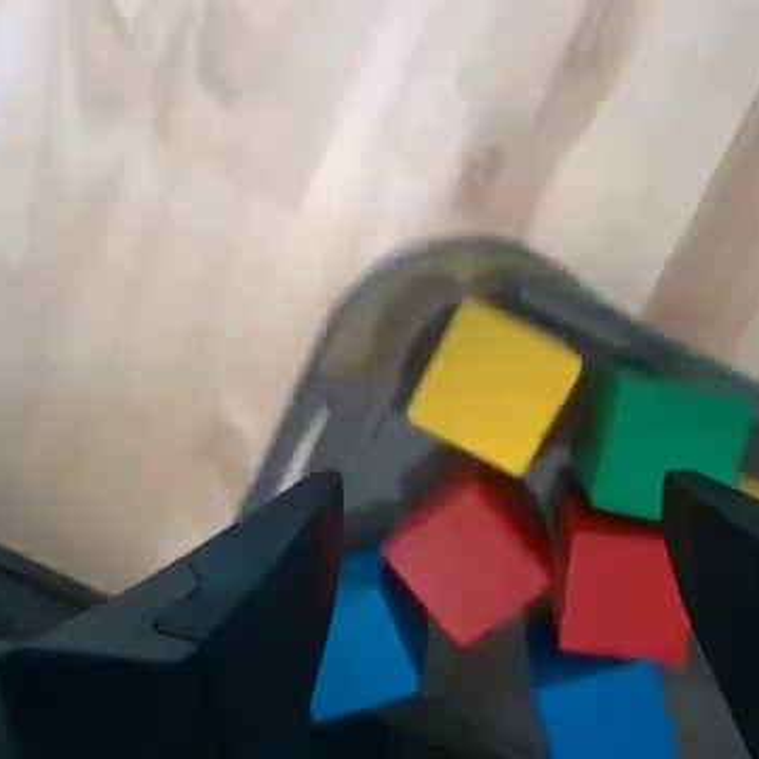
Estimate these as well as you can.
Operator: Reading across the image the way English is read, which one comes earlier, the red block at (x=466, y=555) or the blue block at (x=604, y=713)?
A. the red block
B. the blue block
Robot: A
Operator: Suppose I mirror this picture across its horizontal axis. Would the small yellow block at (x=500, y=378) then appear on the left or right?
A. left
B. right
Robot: B
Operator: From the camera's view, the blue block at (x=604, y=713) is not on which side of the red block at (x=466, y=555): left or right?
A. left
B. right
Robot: A
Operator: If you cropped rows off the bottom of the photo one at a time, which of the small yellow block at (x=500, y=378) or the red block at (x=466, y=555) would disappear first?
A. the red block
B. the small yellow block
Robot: A
